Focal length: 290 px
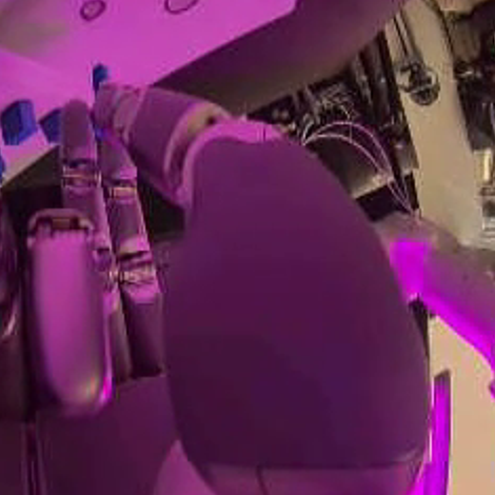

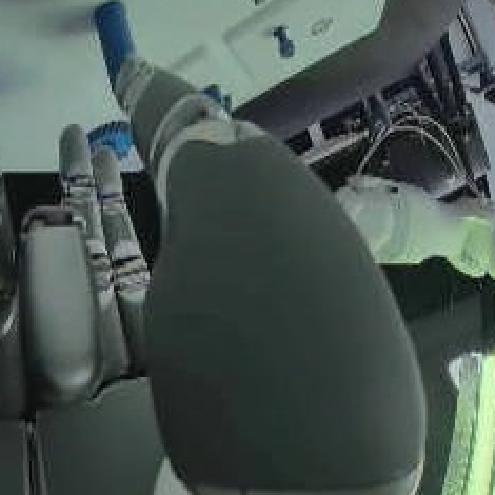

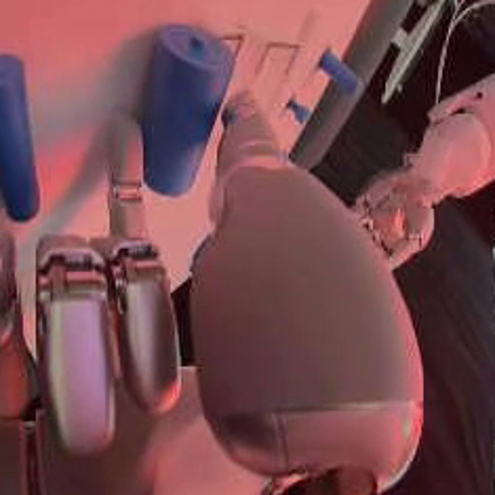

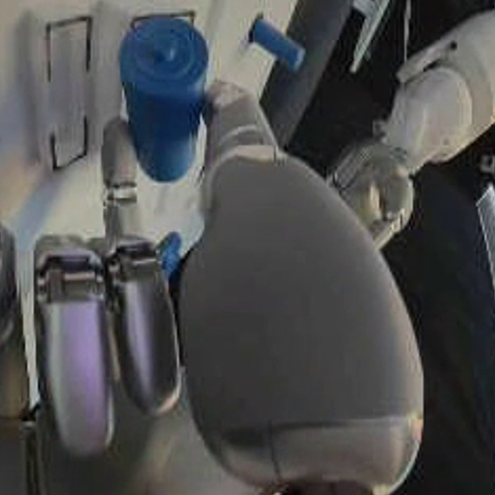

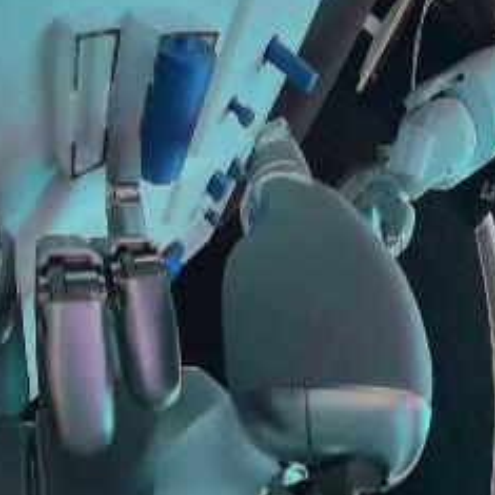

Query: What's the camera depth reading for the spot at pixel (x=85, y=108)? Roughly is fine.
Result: 9 cm
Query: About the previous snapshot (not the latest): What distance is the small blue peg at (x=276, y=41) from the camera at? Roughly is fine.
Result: 19 cm
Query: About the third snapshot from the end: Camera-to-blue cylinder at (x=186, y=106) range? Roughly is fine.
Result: 10 cm
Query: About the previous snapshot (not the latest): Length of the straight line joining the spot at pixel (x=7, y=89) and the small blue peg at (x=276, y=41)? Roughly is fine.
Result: 18 cm
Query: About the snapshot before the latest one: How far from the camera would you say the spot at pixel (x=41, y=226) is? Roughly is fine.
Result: 12 cm
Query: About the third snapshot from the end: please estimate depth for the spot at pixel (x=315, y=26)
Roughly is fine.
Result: 20 cm
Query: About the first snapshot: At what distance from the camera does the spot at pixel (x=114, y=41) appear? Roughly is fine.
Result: 13 cm
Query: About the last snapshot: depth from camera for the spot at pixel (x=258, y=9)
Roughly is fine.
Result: 16 cm
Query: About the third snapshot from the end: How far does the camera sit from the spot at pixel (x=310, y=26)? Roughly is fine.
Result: 19 cm
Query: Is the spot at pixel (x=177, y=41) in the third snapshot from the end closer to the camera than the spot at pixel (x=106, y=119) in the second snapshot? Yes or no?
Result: yes
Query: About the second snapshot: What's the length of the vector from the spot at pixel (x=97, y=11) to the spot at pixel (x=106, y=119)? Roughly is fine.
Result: 12 cm
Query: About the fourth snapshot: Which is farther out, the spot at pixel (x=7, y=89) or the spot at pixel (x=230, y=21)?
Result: the spot at pixel (x=230, y=21)
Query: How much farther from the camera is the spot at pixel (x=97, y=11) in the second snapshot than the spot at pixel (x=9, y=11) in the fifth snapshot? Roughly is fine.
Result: 6 cm
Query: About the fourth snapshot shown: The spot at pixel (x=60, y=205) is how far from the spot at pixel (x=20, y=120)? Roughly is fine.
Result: 5 cm
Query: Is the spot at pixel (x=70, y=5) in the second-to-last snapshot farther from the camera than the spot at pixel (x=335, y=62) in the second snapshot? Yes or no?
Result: no
